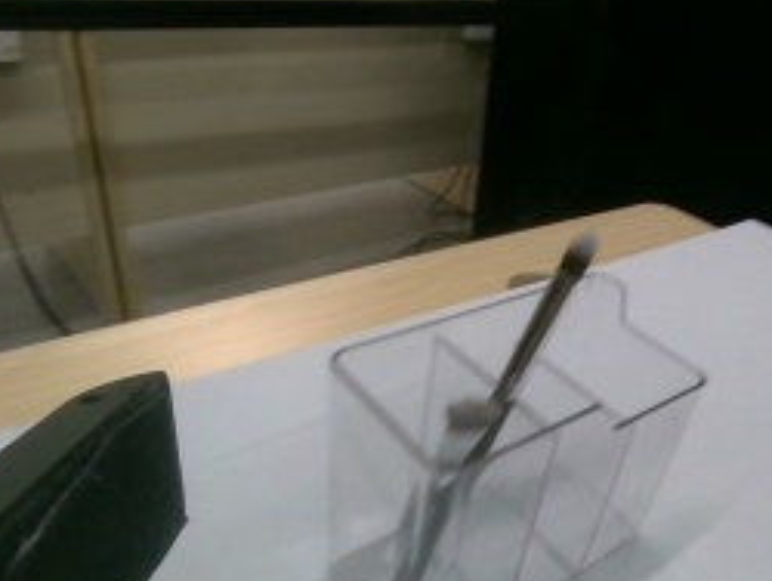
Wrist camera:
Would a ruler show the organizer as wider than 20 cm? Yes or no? No.
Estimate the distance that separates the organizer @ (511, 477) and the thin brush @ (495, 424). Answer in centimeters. 1.7 cm.
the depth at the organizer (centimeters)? 18.7 cm.
